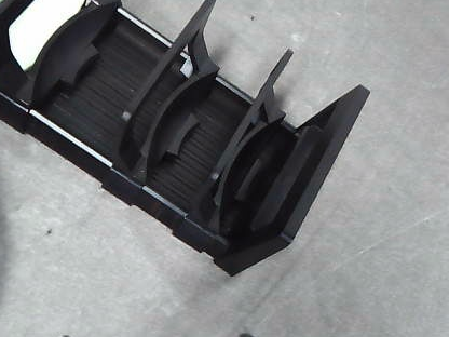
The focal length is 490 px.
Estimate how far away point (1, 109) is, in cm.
30.5
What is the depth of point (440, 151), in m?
0.398
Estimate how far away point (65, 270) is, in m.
0.296
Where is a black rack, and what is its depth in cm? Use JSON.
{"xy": [138, 107], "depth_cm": 25.7}
